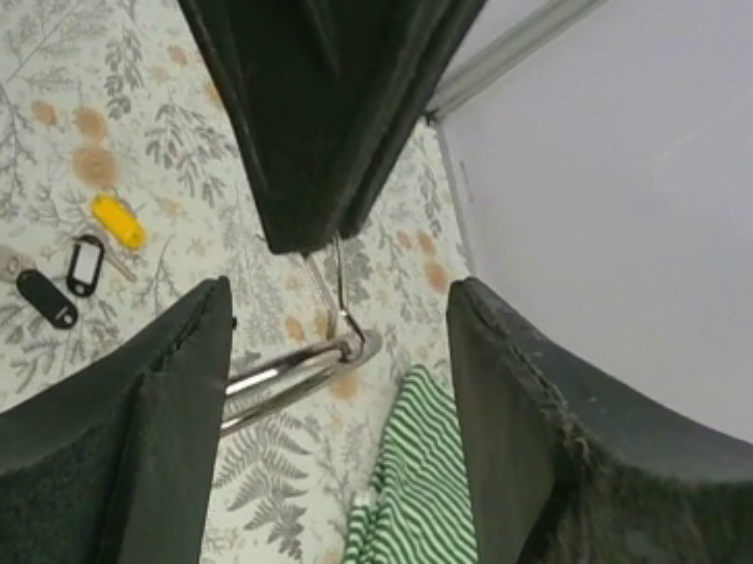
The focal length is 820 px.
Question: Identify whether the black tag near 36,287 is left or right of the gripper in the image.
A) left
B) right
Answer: A

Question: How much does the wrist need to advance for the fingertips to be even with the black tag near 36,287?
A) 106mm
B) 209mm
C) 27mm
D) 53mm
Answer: B

